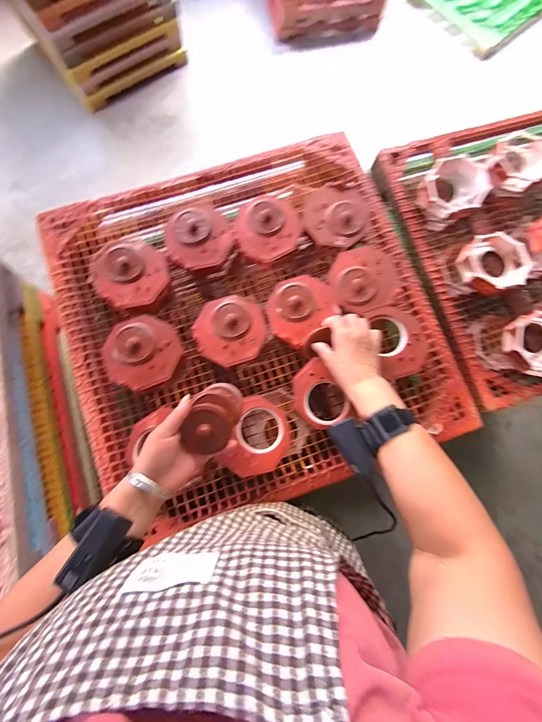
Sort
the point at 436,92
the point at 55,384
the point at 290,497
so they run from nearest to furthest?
the point at 290,497 → the point at 55,384 → the point at 436,92

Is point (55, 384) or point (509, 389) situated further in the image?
point (55, 384)

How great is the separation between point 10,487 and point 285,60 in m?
2.22

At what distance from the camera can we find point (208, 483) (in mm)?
477

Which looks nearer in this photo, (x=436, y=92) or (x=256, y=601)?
(x=256, y=601)

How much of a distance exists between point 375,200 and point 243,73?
159.8 cm

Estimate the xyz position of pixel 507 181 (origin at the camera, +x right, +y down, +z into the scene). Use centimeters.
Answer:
(52.2, -39.8, 65.2)

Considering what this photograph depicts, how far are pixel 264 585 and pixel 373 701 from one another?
0.266ft

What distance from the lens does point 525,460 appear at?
138.3 centimetres

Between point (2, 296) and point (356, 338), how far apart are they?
0.61 meters

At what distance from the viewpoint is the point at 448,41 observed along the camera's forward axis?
1673 mm

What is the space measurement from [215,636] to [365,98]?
7.473ft

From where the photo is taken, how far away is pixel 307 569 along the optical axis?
0.22 meters

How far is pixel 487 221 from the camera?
0.64 metres

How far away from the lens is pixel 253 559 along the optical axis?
0.23 m

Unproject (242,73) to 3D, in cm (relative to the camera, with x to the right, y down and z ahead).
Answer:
(-15.1, -151.2, 155.3)

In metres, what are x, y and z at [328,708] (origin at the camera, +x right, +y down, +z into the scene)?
(0.028, 0.167, 0.142)

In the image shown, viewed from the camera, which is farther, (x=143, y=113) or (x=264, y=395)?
(x=143, y=113)

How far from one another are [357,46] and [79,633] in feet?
8.15

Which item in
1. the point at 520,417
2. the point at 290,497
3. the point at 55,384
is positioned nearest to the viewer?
the point at 290,497

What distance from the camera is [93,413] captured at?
483 mm

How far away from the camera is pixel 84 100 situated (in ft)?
4.49

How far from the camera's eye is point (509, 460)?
55.89 inches
